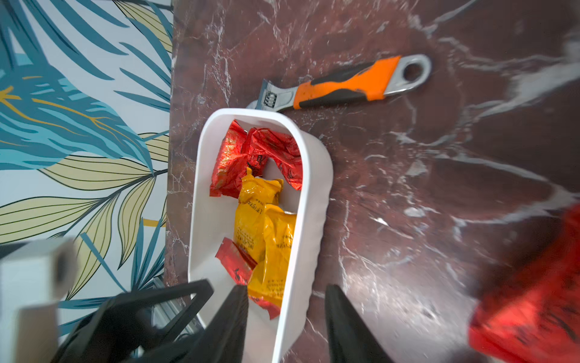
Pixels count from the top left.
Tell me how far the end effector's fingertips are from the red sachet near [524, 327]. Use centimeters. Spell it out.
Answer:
twelve centimetres
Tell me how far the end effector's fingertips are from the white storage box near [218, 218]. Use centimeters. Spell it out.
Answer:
twenty-one centimetres
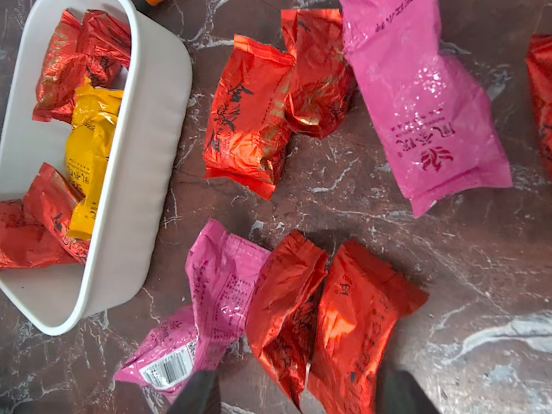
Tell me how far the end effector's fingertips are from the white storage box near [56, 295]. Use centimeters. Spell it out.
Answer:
thirty-one centimetres
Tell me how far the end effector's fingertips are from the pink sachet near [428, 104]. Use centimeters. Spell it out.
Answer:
thirteen centimetres
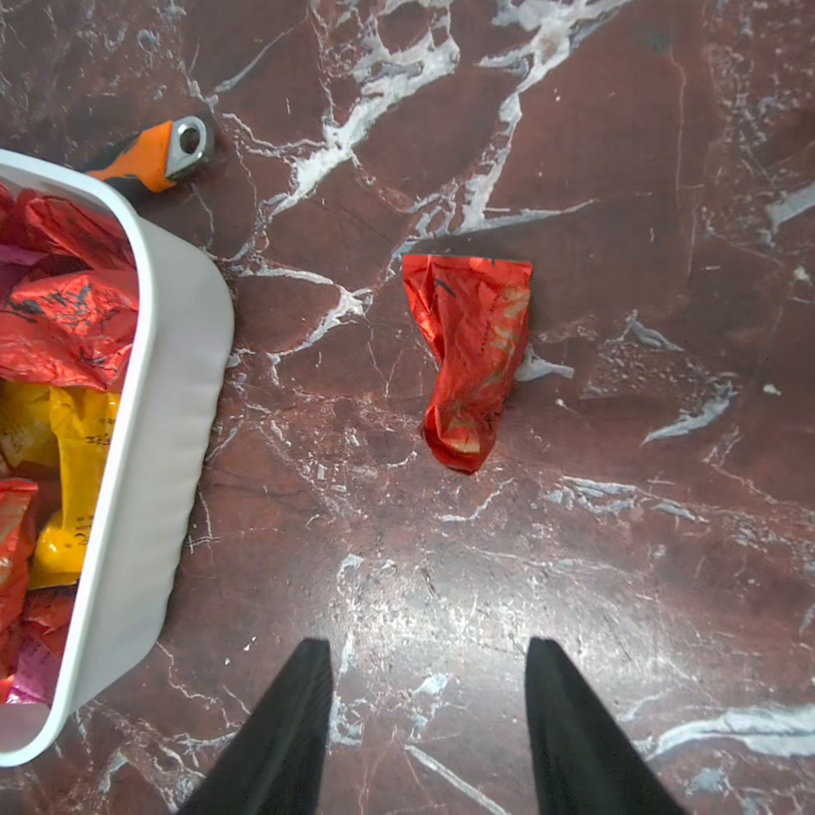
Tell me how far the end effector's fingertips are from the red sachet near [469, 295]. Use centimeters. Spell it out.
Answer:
twelve centimetres
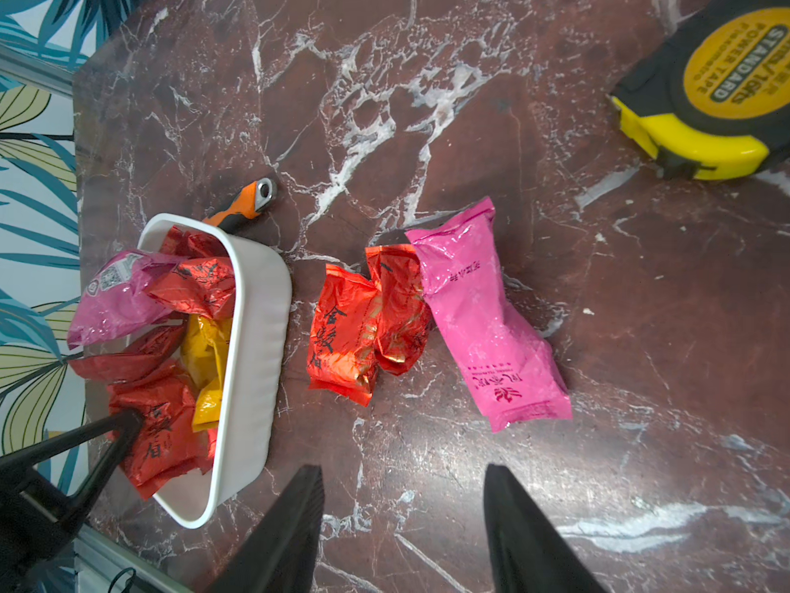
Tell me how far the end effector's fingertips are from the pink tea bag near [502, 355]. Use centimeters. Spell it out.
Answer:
ten centimetres
